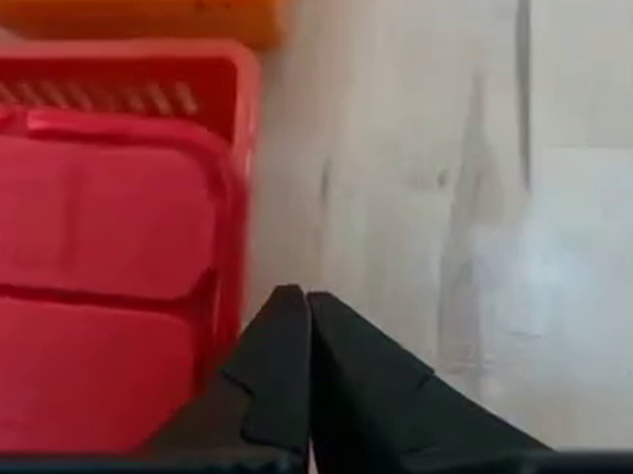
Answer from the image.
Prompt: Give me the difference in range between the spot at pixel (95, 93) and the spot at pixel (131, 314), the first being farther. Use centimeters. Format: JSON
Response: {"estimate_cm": 6.8}

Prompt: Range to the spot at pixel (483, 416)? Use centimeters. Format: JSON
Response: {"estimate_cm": 6.8}

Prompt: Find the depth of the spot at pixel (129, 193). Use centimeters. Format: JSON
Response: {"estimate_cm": 9.1}

